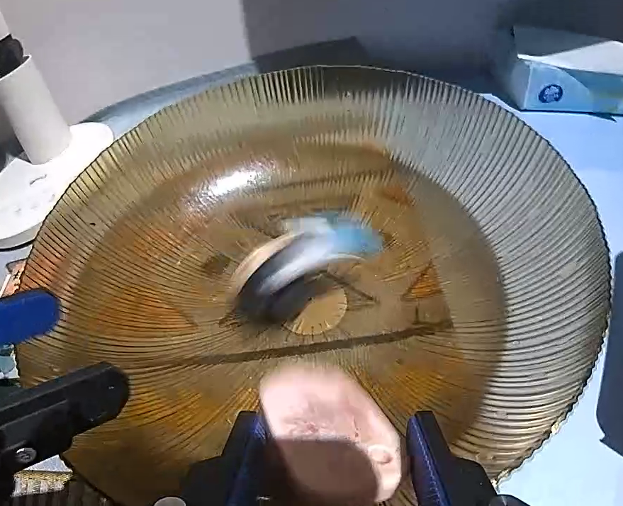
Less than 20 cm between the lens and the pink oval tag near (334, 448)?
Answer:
Yes.
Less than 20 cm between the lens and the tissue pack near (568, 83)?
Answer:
No.
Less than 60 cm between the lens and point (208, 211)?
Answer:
Yes.
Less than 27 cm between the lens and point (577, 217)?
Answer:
Yes.
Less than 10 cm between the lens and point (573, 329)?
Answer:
No.
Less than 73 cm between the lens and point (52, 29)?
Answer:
Yes.
